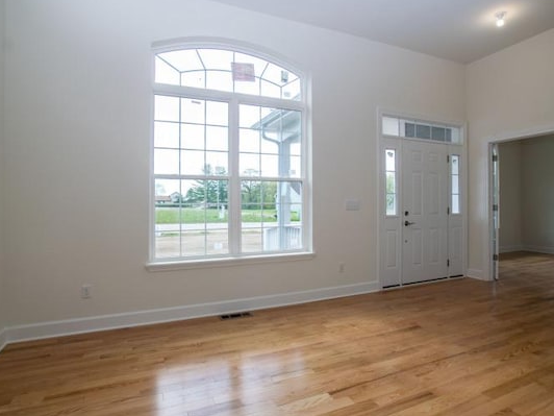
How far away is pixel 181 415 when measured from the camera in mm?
1872

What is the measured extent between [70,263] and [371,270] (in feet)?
11.8

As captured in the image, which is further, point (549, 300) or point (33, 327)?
point (549, 300)

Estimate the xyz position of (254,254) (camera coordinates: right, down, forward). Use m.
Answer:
(-0.27, 0.57, 3.81)

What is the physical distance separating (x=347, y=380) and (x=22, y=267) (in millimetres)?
3012

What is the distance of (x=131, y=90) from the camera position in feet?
10.7

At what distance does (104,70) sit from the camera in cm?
317

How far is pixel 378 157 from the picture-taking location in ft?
14.5

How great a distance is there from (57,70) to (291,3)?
251cm

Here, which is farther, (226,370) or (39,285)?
(39,285)

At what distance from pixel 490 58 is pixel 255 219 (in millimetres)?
4480

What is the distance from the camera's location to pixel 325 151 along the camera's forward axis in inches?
162

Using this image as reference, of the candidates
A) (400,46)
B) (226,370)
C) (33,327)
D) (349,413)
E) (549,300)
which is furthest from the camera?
(400,46)

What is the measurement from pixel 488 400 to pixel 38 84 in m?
4.40

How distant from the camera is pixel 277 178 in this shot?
12.9ft

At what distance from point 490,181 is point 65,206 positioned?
18.7ft

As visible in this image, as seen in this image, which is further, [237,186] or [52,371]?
[237,186]

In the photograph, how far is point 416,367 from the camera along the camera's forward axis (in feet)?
7.73

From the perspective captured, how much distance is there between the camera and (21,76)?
9.63 feet

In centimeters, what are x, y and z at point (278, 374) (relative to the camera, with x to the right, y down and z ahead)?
(1, 122, 229)

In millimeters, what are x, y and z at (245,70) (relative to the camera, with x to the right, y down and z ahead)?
(-380, -1669, 3808)

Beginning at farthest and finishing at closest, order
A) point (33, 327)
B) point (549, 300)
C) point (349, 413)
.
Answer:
point (549, 300)
point (33, 327)
point (349, 413)

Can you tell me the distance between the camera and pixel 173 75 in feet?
11.6
